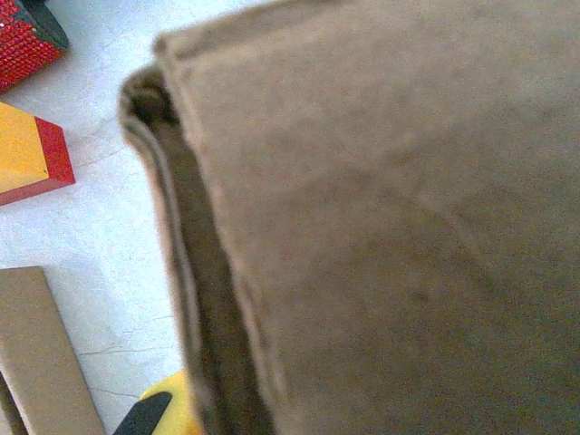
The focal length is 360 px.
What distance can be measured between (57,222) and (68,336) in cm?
6.0

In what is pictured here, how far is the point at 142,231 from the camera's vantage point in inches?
7.22

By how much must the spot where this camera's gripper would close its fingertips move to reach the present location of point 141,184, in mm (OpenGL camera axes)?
(-75, 53, -91)

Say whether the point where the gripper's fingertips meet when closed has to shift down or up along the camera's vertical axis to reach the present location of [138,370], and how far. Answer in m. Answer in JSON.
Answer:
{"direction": "down", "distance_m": 0.043}

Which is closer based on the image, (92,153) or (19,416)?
(19,416)

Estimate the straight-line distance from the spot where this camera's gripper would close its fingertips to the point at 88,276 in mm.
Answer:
139

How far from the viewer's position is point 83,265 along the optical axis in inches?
7.29

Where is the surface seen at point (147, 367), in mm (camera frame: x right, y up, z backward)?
(-71, -76, -181)

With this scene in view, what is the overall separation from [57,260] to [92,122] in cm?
7.5

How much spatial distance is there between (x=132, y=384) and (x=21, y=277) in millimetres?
76

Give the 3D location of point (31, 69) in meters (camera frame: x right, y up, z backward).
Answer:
(-0.128, 0.075, -0.177)

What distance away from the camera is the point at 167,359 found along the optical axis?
0.181 meters

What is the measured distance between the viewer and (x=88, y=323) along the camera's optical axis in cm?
18.4

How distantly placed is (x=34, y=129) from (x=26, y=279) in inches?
2.90

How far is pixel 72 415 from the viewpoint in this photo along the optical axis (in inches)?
6.52

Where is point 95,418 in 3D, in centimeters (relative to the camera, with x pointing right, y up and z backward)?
(-9.6, -10.2, -17.9)

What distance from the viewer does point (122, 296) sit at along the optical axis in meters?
0.183

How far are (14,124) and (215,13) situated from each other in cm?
11.0

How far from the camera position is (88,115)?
0.187m

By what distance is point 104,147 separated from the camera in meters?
0.186

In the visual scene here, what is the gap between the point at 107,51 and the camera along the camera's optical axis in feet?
0.616

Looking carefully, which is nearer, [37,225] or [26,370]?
[26,370]

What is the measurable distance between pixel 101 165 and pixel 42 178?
2.9 centimetres

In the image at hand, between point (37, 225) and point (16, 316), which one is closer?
point (16, 316)
